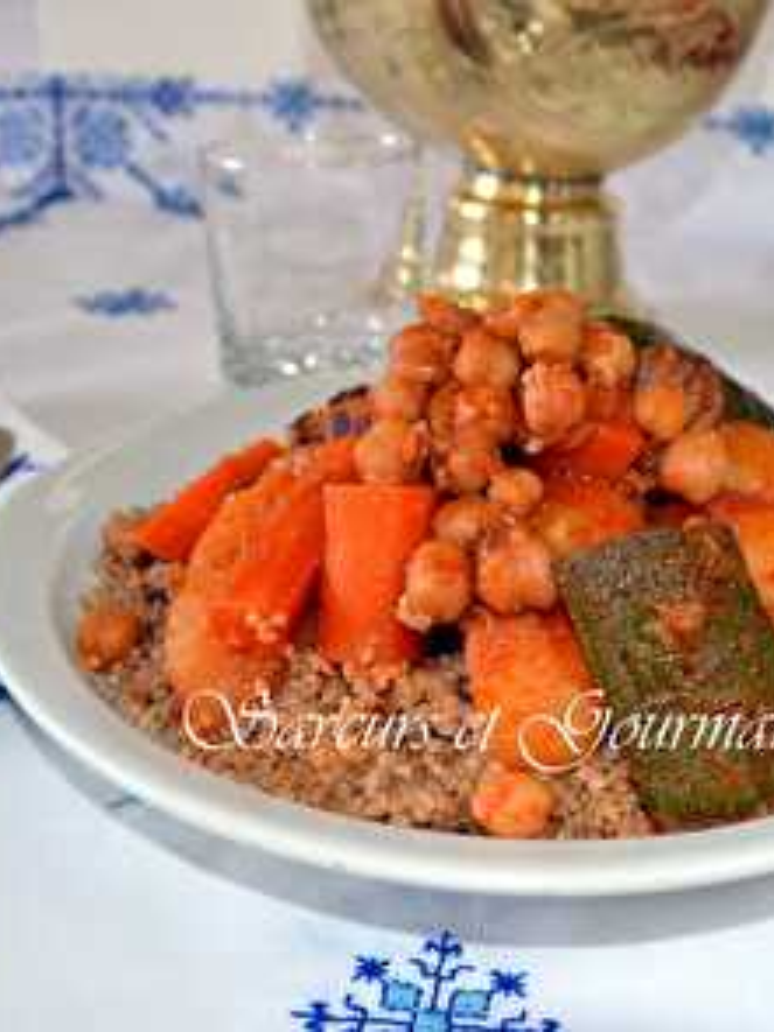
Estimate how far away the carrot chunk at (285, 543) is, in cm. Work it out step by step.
Opposite edges: (338, 436), (241, 651)
Real size ≈ 4.4 cm
Size in the image = √((338 − 241)² + (651 − 436)²) = 236 px
Focal length ≈ 2330 px
Distance from the camera = focal length × real size ÷ size in the image = 2330 × 4.4 ÷ 236 = 43.4 cm
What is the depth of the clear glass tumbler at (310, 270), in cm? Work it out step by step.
Opposite edges: (313, 126), (313, 372)
Real size ≈ 6.7 cm
Size in the image = 372 − 126 = 246 px
Distance from the camera = focal length × real size ÷ size in the image = 2330 × 6.7 ÷ 246 = 63.5 cm
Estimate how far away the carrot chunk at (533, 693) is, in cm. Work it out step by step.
Opposite edges: (531, 613), (533, 772)
Real size ≈ 2.8 cm
Size in the image = √((533 − 531)² + (772 − 613)²) = 159 px
Distance from the camera = focal length × real size ÷ size in the image = 2330 × 2.8 ÷ 159 = 41.0 cm
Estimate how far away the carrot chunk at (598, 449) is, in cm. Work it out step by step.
Opposite edges: (551, 473), (634, 425)
Real size ≈ 1.9 cm
Size in the image = √((634 − 551)² + (473 − 425)²) = 96 px
Distance from the camera = focal length × real size ÷ size in the image = 2330 × 1.9 ÷ 96 = 46.1 cm
